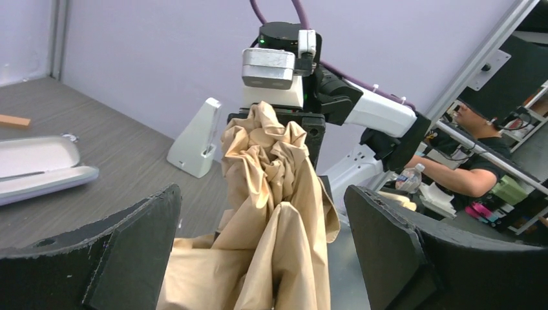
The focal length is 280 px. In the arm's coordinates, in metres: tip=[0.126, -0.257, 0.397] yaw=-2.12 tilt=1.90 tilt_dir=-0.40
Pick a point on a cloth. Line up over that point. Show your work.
Cloth: at (254, 269)
Where the gripper would land: (222, 271)
Gap right in the picture ≈ 0.016 m
Gap up in the picture ≈ -0.005 m
Picture right, in the arm's axes = (cos(yaw), sin(yaw)) = (cos(-2.12), sin(-2.12)) = (-0.522, -0.853)
Picture up, in the arm's axes = (-sin(yaw), cos(yaw)) = (0.853, -0.522)
Move = gap right · picture right + gap up · picture up = 0.016 · (-0.522, -0.853) + (-0.005) · (0.853, -0.522) = (-0.013, -0.011) m
New position = tip + move = (0.126, -0.257) + (-0.013, -0.011) = (0.113, -0.268) m
Distance to move = √((-0.013)² + (-0.011)²) = 0.017 m
Lined up to begin with (within 0.02 m)? 0.017 < 0.02, so yes
